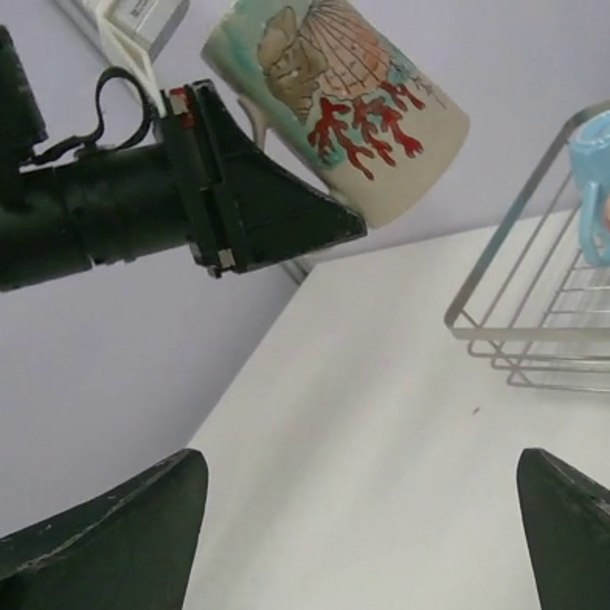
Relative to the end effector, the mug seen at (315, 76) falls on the left.
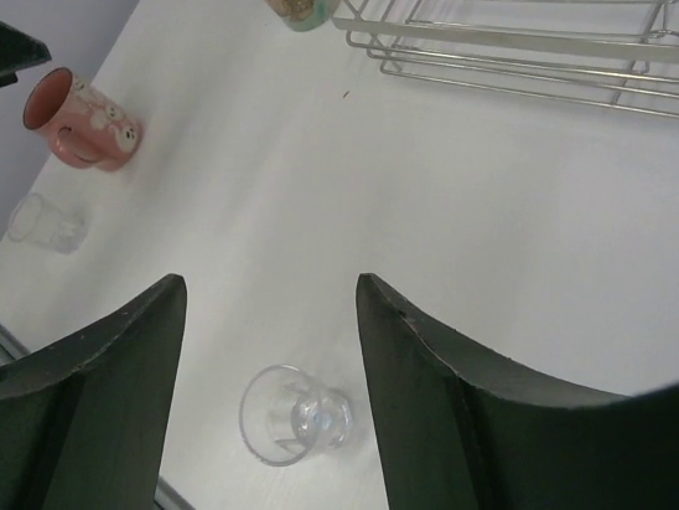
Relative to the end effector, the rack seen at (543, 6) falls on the right.
